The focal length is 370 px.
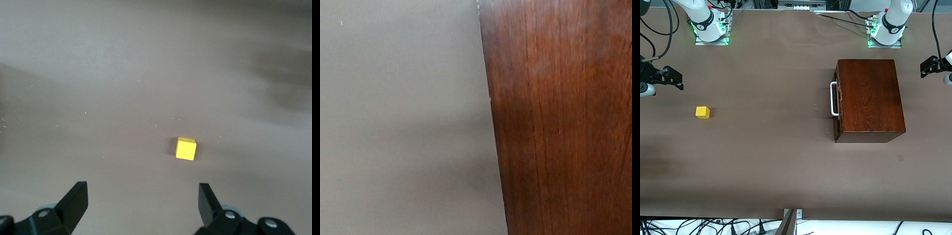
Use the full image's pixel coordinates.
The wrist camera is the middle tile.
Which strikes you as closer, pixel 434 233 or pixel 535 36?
pixel 535 36

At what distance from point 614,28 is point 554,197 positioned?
166mm

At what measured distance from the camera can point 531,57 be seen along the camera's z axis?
13.01 inches

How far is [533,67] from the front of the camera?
0.332 metres

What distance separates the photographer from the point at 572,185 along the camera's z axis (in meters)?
0.359

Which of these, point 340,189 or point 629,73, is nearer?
point 629,73

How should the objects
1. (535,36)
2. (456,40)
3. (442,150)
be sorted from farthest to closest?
(442,150) → (456,40) → (535,36)

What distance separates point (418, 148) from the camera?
573 millimetres

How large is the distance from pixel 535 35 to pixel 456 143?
28.1 cm

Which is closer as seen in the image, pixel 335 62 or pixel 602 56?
pixel 602 56

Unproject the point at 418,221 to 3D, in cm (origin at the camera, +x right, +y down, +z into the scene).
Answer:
(-9.4, 17.1, 60.3)

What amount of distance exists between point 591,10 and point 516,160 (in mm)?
151

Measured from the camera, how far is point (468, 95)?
55.2 centimetres

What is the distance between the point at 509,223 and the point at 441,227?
263 millimetres

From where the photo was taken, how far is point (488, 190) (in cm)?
58.7

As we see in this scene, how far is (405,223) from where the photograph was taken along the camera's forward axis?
0.605 m

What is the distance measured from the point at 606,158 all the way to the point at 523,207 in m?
0.092

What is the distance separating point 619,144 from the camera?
348 millimetres

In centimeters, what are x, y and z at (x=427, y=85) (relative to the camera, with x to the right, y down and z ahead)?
(-7.3, -4.8, 55.0)

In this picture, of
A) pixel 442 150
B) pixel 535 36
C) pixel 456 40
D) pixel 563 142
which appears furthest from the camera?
pixel 442 150

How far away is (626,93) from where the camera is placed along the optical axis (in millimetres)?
336

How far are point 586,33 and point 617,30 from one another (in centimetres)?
2.6

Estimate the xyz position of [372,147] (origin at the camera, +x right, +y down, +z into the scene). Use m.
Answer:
(-0.163, 0.046, 0.575)
